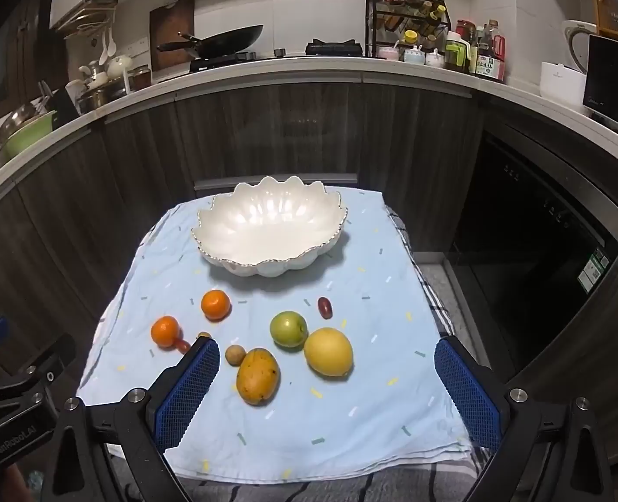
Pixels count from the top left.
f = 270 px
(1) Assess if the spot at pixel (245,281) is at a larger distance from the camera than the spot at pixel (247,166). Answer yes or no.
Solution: No.
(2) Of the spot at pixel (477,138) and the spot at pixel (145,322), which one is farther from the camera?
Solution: The spot at pixel (477,138) is the more distant one.
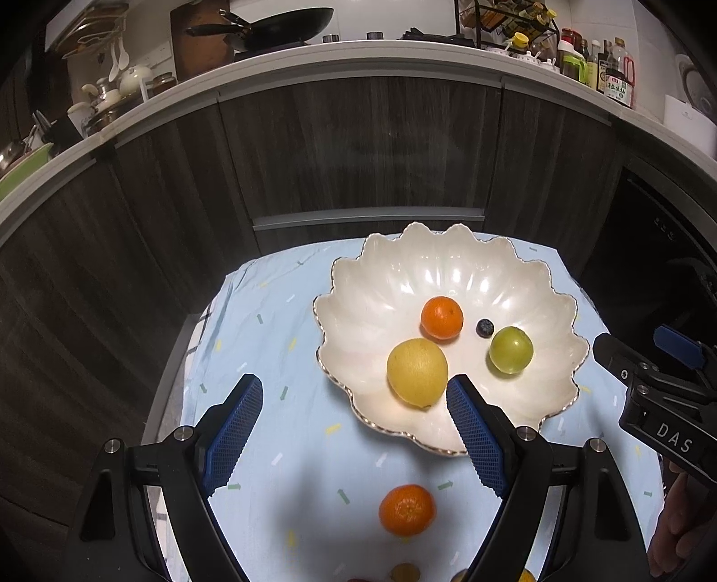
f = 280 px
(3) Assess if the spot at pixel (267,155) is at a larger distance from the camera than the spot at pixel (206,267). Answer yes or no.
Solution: No.
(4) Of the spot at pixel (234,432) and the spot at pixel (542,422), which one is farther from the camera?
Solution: The spot at pixel (542,422) is the more distant one.
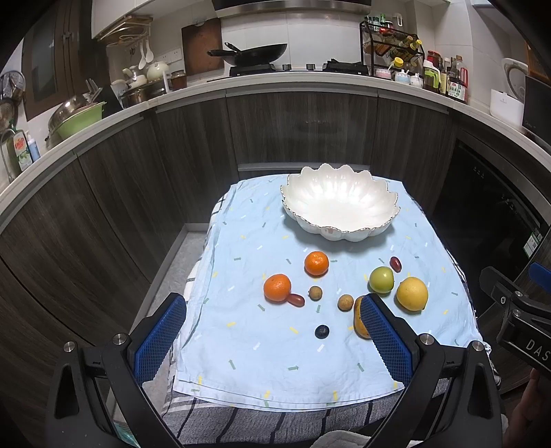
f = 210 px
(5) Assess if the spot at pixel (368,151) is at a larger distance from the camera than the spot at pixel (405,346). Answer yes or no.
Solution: Yes.
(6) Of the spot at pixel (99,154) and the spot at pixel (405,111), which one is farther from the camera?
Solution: The spot at pixel (405,111) is the more distant one.
